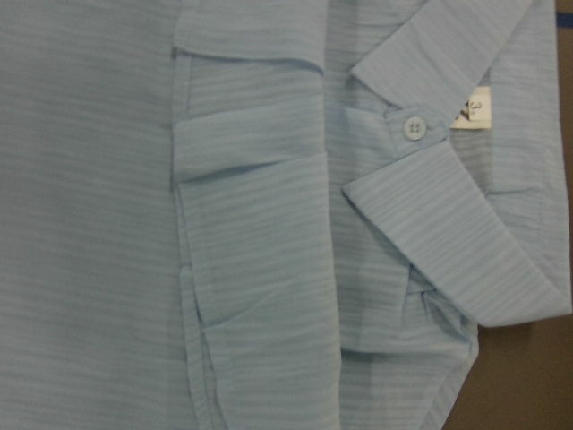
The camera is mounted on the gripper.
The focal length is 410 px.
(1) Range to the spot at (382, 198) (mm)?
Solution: 218 millimeters
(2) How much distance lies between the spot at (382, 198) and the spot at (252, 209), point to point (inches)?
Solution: 3 inches
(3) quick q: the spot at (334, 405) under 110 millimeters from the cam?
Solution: no
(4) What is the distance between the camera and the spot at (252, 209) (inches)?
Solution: 8 inches
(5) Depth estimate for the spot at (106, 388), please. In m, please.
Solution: 0.20 meters
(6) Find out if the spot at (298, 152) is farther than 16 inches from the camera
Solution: no
